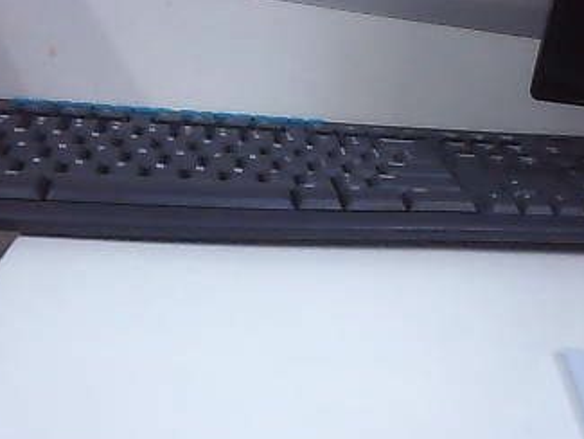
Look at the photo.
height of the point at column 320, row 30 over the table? 2.2 inches
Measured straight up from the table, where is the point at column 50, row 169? 0.8 inches
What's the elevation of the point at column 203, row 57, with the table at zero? 1.0 inches
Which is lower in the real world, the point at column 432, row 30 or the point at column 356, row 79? the point at column 356, row 79
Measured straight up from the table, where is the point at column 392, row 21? 2.6 inches
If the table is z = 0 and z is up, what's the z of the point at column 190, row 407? 0.0 inches
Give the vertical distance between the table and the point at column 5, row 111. 0.9 inches
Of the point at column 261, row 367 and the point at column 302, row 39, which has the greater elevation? the point at column 302, row 39
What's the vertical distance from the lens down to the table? 7.2 inches
